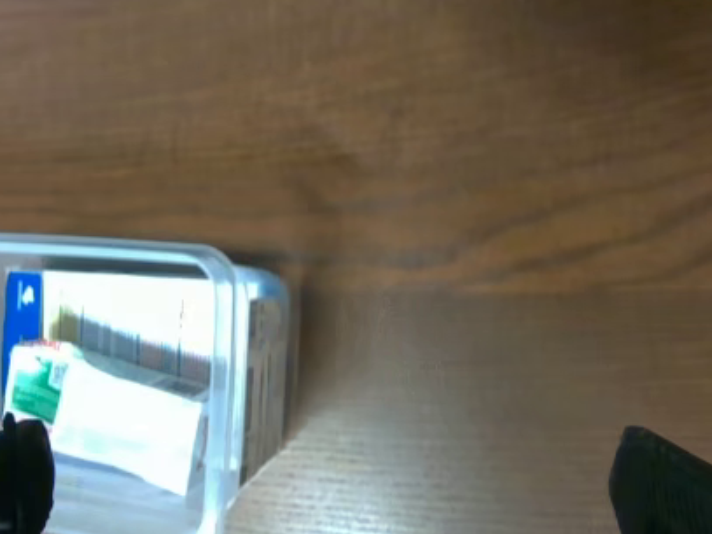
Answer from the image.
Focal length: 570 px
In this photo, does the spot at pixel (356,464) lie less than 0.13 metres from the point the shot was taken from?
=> nope
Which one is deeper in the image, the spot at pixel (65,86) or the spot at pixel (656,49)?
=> the spot at pixel (65,86)
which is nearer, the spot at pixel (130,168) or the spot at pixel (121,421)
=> the spot at pixel (121,421)
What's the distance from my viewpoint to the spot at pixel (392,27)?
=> 0.315 metres
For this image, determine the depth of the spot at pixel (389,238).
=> 0.312 metres
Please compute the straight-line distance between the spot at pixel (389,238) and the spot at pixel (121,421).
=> 0.170 metres
